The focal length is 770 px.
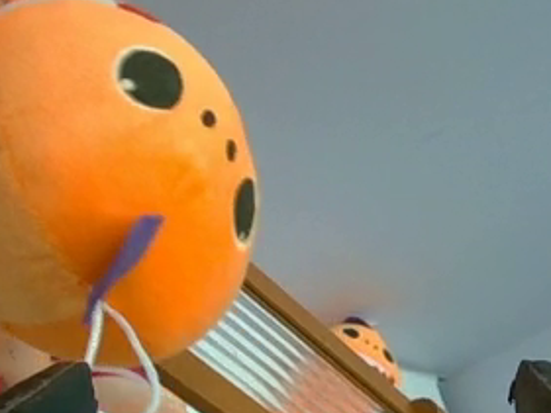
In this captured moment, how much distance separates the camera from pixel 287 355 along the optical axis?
39.3 centimetres

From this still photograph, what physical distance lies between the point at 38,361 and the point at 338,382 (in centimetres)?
15.7

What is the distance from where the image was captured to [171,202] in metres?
0.220

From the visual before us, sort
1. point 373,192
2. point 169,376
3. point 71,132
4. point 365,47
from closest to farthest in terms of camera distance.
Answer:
point 71,132
point 169,376
point 365,47
point 373,192

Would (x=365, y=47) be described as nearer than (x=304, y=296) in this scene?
Yes

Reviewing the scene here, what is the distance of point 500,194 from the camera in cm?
78.1

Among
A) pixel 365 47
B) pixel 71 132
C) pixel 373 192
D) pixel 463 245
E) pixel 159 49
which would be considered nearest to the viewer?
pixel 71 132

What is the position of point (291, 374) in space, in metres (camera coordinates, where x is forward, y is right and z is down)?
(0.386, 0.008, 0.086)

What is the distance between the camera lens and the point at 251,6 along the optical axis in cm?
52.6

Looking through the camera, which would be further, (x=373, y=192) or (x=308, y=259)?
(x=308, y=259)

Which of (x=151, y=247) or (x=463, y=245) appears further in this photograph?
(x=463, y=245)

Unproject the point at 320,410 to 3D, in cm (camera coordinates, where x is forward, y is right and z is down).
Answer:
(38.8, 2.3, 10.5)

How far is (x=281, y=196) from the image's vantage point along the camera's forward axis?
27.65 inches

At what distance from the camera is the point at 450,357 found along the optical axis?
1.115m

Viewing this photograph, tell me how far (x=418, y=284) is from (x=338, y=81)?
37.9 centimetres

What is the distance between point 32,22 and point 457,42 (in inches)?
16.90

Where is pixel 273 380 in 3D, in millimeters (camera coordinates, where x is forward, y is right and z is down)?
(373, -1, 86)

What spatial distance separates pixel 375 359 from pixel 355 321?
71 millimetres

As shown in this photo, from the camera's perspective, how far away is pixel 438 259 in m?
0.864

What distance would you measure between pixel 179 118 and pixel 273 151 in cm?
42.3

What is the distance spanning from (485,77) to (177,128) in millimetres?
463

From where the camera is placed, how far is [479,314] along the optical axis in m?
1.016

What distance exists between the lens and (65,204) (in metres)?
0.208
